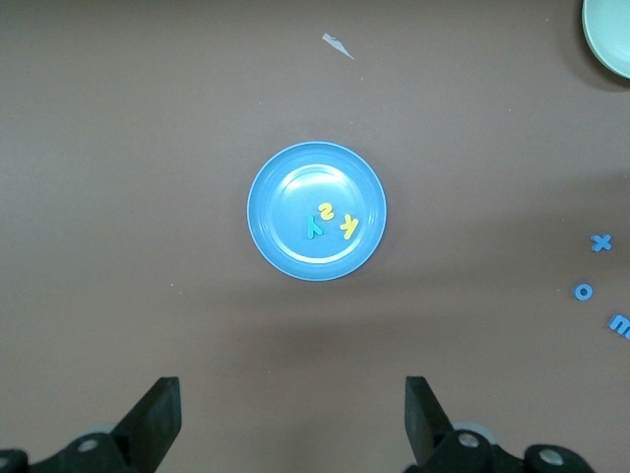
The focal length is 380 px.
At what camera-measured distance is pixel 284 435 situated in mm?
604

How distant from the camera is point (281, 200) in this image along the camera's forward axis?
55.6 centimetres

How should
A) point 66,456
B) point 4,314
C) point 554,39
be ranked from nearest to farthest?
1. point 66,456
2. point 554,39
3. point 4,314

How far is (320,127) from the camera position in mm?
554

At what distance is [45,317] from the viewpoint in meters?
0.597

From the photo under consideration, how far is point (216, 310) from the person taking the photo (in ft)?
1.925

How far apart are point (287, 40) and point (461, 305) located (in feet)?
1.523

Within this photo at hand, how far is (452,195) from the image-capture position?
0.558 m

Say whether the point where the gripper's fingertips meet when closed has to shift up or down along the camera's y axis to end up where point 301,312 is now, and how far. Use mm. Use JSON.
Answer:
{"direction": "down", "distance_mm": 48}

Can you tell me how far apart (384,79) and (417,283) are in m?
0.301

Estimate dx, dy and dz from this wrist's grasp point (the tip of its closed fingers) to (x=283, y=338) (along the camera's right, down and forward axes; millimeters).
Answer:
(-44, 88, 424)

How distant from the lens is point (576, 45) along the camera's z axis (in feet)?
1.742

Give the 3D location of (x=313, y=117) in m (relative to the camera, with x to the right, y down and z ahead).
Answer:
(-0.007, -0.178, 0.553)

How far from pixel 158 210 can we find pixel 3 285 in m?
0.280

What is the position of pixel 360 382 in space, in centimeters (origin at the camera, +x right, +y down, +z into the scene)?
(6.6, 22.0, 59.1)

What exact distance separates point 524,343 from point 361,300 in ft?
0.841

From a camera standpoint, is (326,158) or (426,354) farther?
(426,354)

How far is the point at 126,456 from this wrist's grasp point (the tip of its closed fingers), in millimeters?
71

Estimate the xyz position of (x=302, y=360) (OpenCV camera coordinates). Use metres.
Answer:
(-0.024, 0.185, 0.590)

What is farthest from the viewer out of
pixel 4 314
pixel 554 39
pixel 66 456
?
pixel 4 314

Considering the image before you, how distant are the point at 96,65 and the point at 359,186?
0.424 metres

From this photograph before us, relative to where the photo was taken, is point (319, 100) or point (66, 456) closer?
point (66, 456)

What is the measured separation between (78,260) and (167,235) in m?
0.149

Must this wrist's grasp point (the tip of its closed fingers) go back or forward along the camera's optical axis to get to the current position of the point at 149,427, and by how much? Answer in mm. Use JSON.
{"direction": "back", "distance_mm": 42}

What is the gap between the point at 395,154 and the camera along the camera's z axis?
555 millimetres

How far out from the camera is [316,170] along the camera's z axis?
21.71 inches

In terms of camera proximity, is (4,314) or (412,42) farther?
(4,314)
